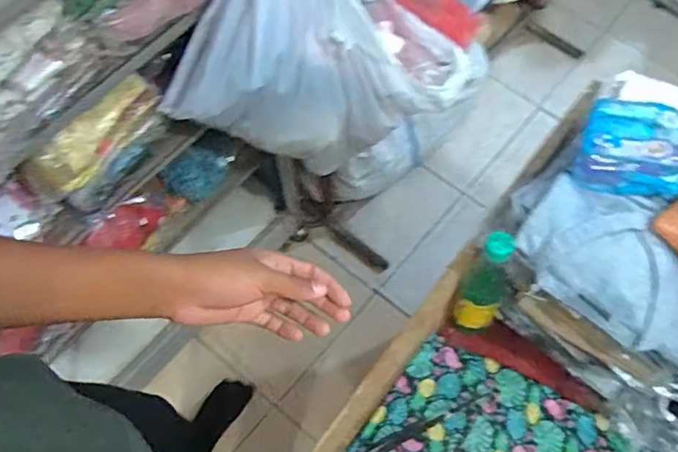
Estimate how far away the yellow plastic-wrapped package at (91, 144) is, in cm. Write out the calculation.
Endpoints: (32, 190), (156, 87)
Physical size ≈ 25.2 cm
Apparent size = √((156 − 32)² + (190 − 87)²) = 161 px
Focal length ≈ 580 px
Distance = focal length × physical size ÷ apparent size = 580 × 25.2 ÷ 161 = 90.8 cm
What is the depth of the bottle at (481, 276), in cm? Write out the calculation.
Endpoints: (506, 232), (464, 329)
Physical size ≈ 14.1 cm
Apparent size = √((506 − 464)² + (329 − 232)²) = 106 px
Distance = focal length × physical size ÷ apparent size = 580 × 14.1 ÷ 106 = 77.2 cm
